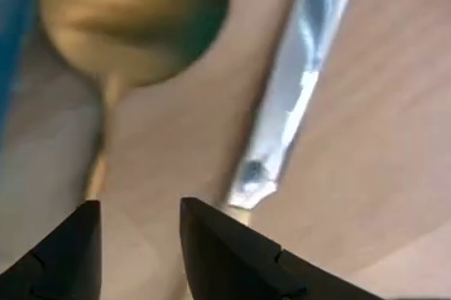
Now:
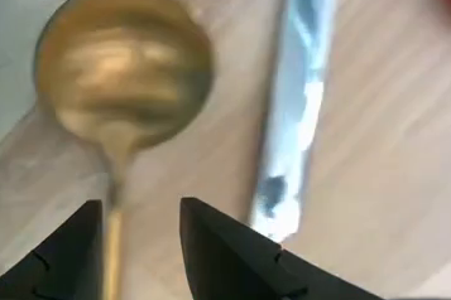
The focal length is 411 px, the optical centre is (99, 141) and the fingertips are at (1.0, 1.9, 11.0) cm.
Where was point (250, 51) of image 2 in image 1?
[266, 1]
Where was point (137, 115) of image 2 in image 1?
[136, 47]
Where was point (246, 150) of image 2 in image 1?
[242, 106]
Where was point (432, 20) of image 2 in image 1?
out of view
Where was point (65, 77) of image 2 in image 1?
out of view
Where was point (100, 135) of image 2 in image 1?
[95, 67]
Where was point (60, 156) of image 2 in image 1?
[51, 82]
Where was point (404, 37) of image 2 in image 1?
[424, 5]
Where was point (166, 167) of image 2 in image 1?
[159, 111]
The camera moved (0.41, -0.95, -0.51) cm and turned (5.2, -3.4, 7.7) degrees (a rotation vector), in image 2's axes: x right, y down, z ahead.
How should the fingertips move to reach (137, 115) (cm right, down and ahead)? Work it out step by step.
Same point in image 1: (136, 47)
Lens distortion: small
With the camera's turn undone = (136, 47) rotated by (-5.2, 3.4, -7.7) degrees = (150, 79)
Disparity in y = 79 - 115 = -36 px
Pixels from centre = 79 - 141 = -62 px
Depth = (focal length * move down - pixels from centre * move ahead) / disparity = (411 * (-0.95) - (-62) * (-0.51)) / (-36) = (-390.45 - 31.62) / (-36) = -422.07 / (-36) = 11.7 cm
Right of the camera = (x - centre x) * depth / focal length = (137 - 99) * 11.7 / 411 = 1.1 cm
Down from the camera = (y - centre y) * depth / focal length = (115 - 141) * 11.7 / 411 = -0.7 cm
Offset = (right, down, depth) - fingertips = (1.1, -0.7, 11.7) - (1.0, 1.9, 11.0) = (0.1, -2.6, 0.7) cm
If I closed now, would that point be between the fingertips? no
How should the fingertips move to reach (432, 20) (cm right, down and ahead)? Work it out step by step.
Same point in image 1: out of view, so can't triangulate
Depth ~ 11.7 cm
Right of the camera = (x - centre x) * depth / focal length = (432 - 99) * 11.7 / 411 = 9.5 cm
Down from the camera = (y - centre y) * depth / focal length = (20 - 141) * 11.7 / 411 = -3.4 cm
Offset = (right, down, depth) - fingertips = (9.5, -3.4, 11.7) - (1.0, 1.9, 11.0) = (8.5, -5.3, 0.7) cm
If I closed now, would that point be between the fingertips? no
